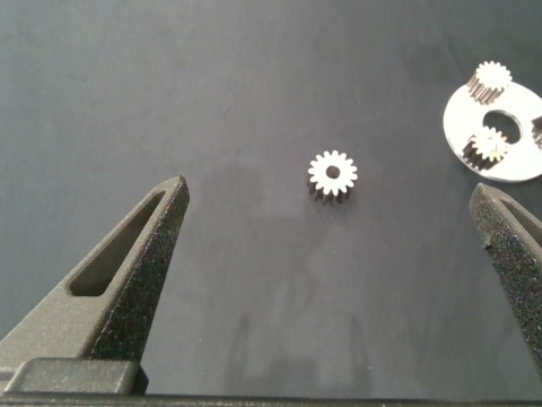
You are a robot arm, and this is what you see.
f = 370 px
### Could a parallel gripper set to 6 centimetres close around the smaller gear at <333, 171>?
yes

### Tell me the distance from the viewpoint to the smaller gear at <333, 171>. In centimeters, please. Roughly is fine. Write numbers in words.
thirty-nine centimetres

